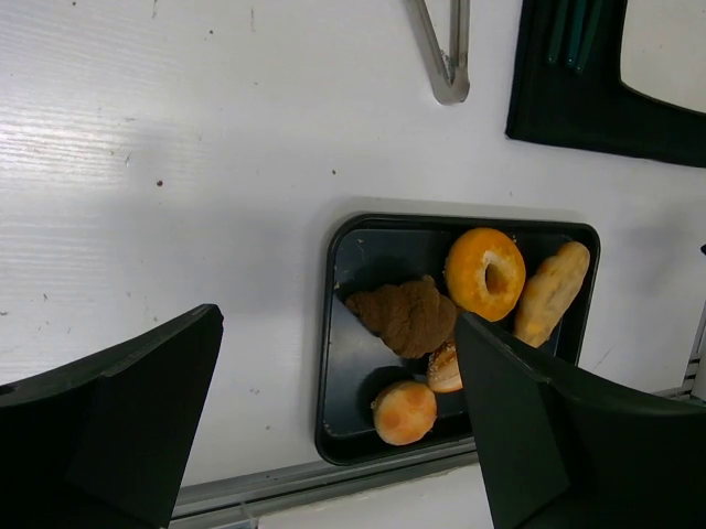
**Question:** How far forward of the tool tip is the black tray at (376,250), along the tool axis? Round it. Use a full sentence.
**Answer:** In the gripper's forward direction, the gap from the tips to the black tray at (376,250) measures 7in.

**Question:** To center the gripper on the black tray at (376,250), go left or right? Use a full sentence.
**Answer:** The side of the gripper that the black tray at (376,250) is on is the right.

